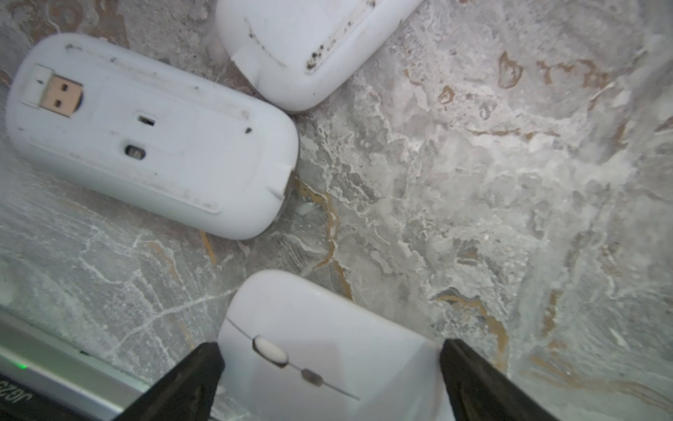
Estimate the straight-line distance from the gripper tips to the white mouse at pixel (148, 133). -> 10.3 centimetres.
